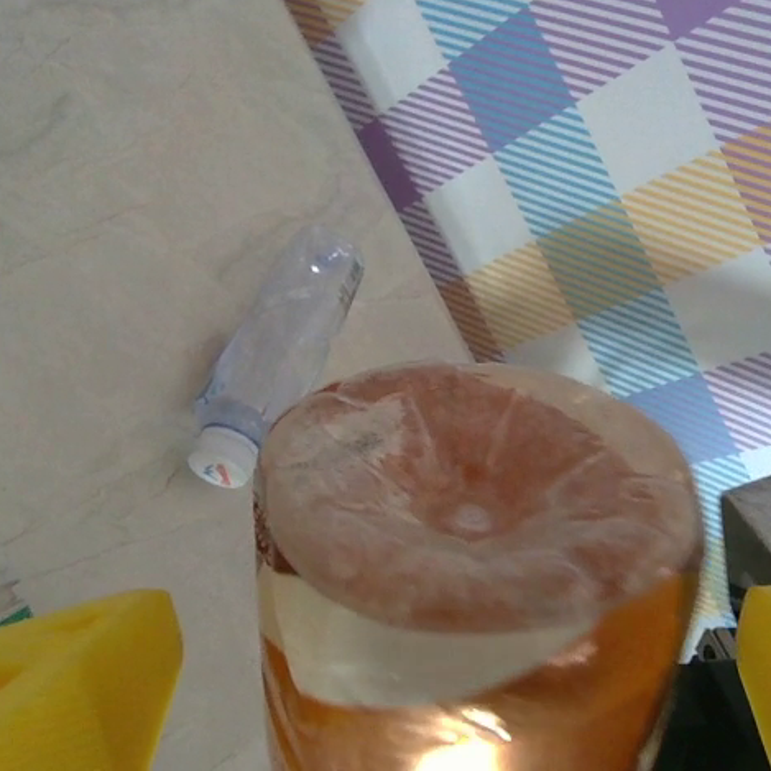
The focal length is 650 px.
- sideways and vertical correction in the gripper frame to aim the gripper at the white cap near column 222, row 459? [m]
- Left 0.116 metres, then down 0.107 metres.
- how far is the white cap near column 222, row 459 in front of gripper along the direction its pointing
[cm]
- 20.7 centimetres.
